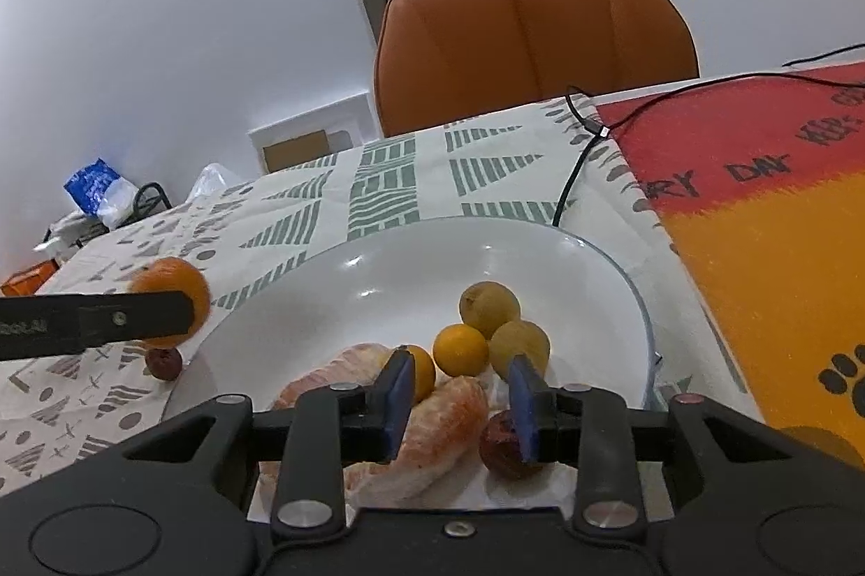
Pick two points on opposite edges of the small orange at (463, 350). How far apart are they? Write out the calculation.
Physical size: about 2.3 cm
Opposite edges: (433, 350), (488, 350)
Size in the image = 488 - 433 = 55 px
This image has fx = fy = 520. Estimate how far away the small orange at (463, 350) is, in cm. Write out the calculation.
Depth = focal length * physical size / size in the image = 520 * 2.3 / 55 = 21.7 cm
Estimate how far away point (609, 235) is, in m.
0.277
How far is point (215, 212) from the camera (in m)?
0.515
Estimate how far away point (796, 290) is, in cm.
21.5
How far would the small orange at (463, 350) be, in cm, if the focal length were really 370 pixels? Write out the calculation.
Depth = focal length * physical size / size in the image = 370 * 2.3 / 55 = 15.5 cm
